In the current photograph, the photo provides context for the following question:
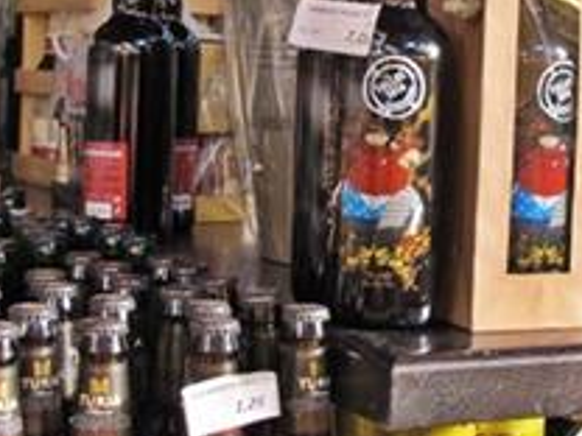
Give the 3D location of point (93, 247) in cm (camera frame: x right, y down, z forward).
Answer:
(-21, 3, 192)

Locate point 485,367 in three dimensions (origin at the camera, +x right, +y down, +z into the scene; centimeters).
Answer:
(16, 12, 140)

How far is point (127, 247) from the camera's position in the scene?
1.84 m

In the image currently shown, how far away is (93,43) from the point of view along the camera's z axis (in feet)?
6.86

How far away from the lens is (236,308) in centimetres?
153

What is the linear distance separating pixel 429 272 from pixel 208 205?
0.85m

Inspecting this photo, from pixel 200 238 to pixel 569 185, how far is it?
749 mm

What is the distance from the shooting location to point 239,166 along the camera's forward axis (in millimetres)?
2189

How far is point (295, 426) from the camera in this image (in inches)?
56.5

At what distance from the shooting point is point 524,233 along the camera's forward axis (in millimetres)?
1512

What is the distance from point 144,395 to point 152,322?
7 centimetres

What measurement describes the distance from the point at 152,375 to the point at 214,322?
191 millimetres

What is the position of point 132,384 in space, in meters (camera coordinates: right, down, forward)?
(-0.14, 0.15, 1.54)

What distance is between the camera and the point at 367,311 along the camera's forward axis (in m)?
1.49

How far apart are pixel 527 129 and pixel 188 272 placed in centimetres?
36

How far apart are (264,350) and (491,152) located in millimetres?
256

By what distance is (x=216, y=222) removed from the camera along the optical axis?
234 cm

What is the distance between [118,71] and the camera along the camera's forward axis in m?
2.05
